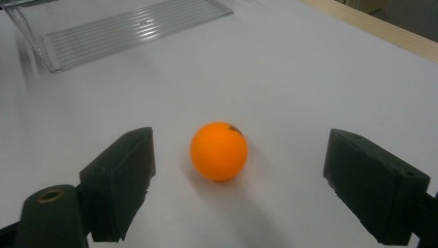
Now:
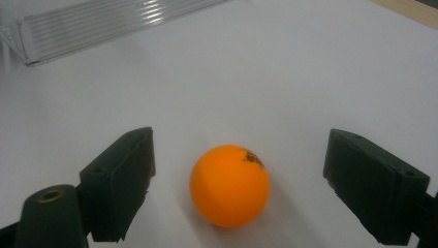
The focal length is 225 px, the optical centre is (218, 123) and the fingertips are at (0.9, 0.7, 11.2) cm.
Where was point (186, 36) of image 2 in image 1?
[185, 47]
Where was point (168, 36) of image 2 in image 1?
[170, 47]
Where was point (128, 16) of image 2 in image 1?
[135, 31]
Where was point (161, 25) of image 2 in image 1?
[164, 38]
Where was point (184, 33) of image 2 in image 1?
[183, 44]
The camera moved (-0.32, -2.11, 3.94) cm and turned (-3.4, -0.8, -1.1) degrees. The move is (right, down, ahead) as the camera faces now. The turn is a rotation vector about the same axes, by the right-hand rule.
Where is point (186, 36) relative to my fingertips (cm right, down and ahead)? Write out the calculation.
Match in image 1: (185, 47)
Lens distortion: small
Without the rotation = (185, 47) rotated by (3.4, 0.8, 1.1) degrees = (189, 31)
Shift in y = 31 - 36 = -5 px, too small to triangulate
Depth by eye: about 22.8 cm
Right of the camera = (x - centre x) * depth / focal length = (186 - 218) * 22.8 / 225 = -3.2 cm
Down from the camera = (y - centre y) * depth / focal length = (36 - 123) * 22.8 / 225 = -8.8 cm
From the fingertips = (right, down, depth) - fingertips = (-3.2, -8.8, 22.8) - (0.9, 0.7, 11.2) = (-4.1, -9.5, 11.6) cm
Between the fingers? no
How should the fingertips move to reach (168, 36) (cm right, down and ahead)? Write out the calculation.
Match in image 1: (170, 47)
Lens distortion: small
Without the rotation = (170, 47) rotated by (3.4, 0.8, 1.1) degrees = (174, 31)
Shift in x = 174 - 168 = 6 px, too small to triangulate
Depth by eye: about 22.8 cm
Right of the camera = (x - centre x) * depth / focal length = (168 - 218) * 22.8 / 225 = -5.1 cm
Down from the camera = (y - centre y) * depth / focal length = (36 - 123) * 22.8 / 225 = -8.8 cm
From the fingertips = (right, down, depth) - fingertips = (-5.1, -8.8, 22.8) - (0.9, 0.7, 11.2) = (-6.0, -9.5, 11.6) cm
Between the fingers? no
